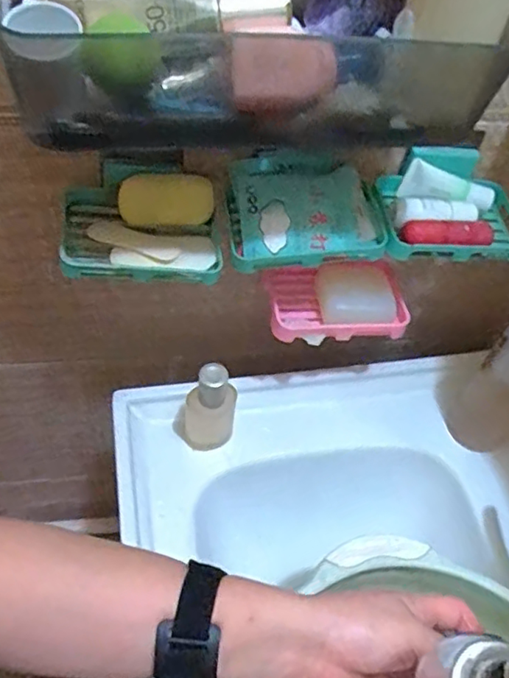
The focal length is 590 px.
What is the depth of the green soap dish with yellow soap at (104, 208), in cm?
47.8
